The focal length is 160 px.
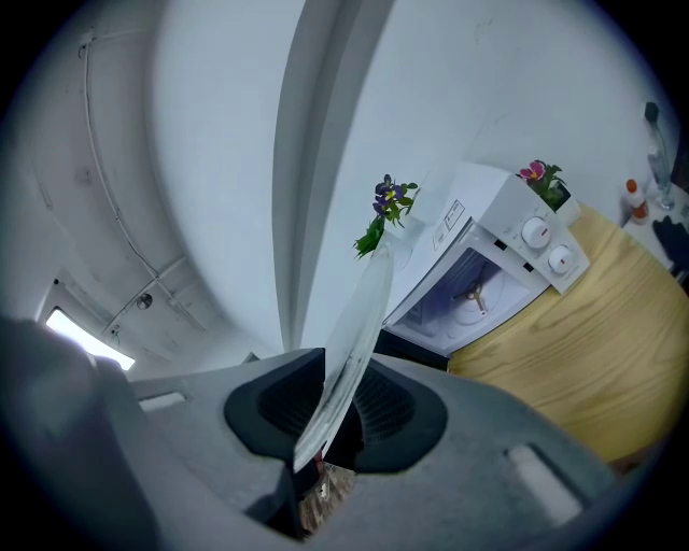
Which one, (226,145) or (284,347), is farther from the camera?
(284,347)

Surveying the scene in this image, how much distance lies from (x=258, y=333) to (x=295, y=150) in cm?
224.4

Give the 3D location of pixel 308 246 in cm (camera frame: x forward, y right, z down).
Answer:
(84.0, -18.4, -14.1)

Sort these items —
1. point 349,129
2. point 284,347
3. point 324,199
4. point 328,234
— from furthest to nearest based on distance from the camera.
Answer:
point 284,347
point 328,234
point 324,199
point 349,129

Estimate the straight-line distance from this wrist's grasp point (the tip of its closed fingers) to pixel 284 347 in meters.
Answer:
2.182

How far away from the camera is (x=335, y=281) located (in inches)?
36.42

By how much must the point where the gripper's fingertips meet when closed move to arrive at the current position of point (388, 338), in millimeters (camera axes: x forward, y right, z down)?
(305, 126, 120)

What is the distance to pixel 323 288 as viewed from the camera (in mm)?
1021

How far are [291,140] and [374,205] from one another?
1.220ft

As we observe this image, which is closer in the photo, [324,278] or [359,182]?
[359,182]

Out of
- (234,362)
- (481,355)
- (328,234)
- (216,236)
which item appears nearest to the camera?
(481,355)

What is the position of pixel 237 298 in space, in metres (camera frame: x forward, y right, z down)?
(1.498, -1.091, 0.257)

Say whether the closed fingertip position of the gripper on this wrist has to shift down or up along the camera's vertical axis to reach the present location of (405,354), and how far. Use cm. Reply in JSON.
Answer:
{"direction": "down", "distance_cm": 16.3}

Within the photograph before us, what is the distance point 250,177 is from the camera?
1.630 ft

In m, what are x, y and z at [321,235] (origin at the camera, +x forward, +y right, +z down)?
(0.757, -0.105, -0.184)

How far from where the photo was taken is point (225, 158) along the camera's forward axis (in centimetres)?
48.3

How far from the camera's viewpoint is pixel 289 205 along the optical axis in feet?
2.106

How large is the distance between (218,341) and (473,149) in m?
4.164

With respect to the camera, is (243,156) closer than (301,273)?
Yes

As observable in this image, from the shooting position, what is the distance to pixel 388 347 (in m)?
0.399

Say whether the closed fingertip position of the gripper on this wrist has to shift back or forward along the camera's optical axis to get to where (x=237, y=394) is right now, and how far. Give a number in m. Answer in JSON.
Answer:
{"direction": "back", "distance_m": 0.057}

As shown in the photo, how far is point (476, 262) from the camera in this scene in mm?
425

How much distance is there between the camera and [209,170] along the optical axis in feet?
1.830

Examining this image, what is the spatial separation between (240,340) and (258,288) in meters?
2.587

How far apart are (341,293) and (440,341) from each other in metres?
0.630

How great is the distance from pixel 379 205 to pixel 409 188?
79mm

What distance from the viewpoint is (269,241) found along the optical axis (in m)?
0.679
